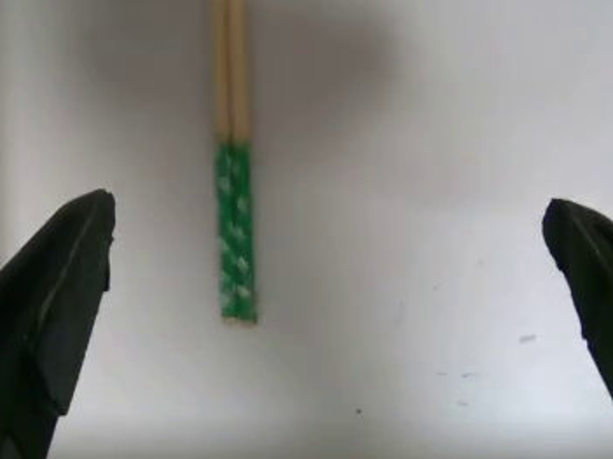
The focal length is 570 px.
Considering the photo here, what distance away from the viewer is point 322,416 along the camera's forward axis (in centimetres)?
26.2

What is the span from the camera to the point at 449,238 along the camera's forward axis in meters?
0.242

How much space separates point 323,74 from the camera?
0.734 ft

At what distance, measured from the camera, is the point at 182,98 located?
0.222 m

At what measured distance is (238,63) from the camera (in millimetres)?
217

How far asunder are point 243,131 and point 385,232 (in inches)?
2.83

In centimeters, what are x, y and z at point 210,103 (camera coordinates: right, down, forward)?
(-3.8, -4.9, 22.3)

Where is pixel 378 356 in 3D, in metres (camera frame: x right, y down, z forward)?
(0.031, 0.056, 0.255)

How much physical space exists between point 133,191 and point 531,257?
0.166 metres

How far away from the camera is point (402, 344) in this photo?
25.3 cm

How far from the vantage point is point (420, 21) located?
22.0 centimetres

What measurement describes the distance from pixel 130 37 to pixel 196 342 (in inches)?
5.05

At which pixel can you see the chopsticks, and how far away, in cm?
(231, 126), 22.3 cm

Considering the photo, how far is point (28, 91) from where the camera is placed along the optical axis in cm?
21.8
